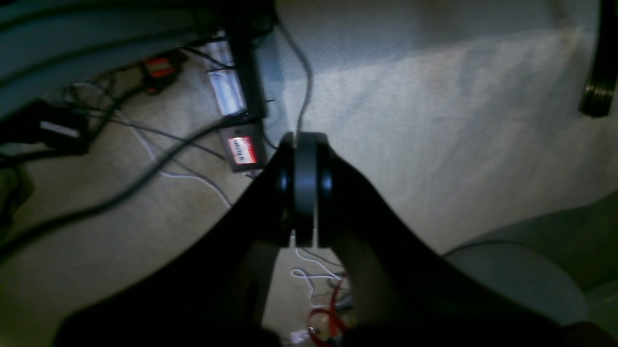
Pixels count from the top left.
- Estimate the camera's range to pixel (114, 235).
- Along the camera's viewing axis, pixel (114, 235) is 88.0 centimeters out.
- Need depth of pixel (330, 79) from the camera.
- The range from the camera to pixel (330, 79) is 64.3 centimeters.
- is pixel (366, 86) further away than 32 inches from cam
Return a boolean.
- False
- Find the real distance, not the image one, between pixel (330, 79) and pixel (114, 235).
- Measured point to point, pixel (330, 79) and pixel (114, 235) are 86.4 centimeters apart.
